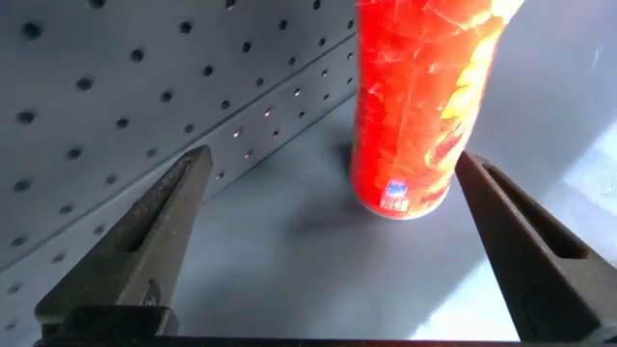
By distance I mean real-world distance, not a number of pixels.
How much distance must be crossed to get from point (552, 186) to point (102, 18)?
0.268 m

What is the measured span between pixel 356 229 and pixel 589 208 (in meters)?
0.150

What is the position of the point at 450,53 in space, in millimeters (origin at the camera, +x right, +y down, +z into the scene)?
(54, -48, 121)

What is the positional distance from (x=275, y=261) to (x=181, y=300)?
61 millimetres

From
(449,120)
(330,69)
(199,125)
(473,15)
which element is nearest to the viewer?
(473,15)

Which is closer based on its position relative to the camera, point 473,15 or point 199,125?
point 473,15

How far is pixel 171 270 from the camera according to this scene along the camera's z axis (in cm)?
9.2

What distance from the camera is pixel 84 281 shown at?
7.0cm

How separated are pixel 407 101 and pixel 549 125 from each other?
168 millimetres

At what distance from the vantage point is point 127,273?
0.073 metres

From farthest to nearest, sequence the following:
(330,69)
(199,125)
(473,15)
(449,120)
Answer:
(330,69) → (199,125) → (449,120) → (473,15)

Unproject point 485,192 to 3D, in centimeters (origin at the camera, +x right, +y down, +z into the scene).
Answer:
(5.9, 0.5, 10.6)

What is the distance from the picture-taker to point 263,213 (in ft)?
0.705

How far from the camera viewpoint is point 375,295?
7.20 inches

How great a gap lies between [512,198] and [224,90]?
0.480ft

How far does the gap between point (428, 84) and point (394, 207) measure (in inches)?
3.40

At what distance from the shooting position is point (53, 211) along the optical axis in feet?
0.506

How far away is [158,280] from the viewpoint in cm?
8.5

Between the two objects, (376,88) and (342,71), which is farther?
(342,71)

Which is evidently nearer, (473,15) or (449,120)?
(473,15)

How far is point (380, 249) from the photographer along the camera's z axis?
19.6cm

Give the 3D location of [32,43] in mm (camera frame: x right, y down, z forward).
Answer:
(-98, -47, 110)

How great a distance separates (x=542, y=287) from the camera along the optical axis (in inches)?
3.12
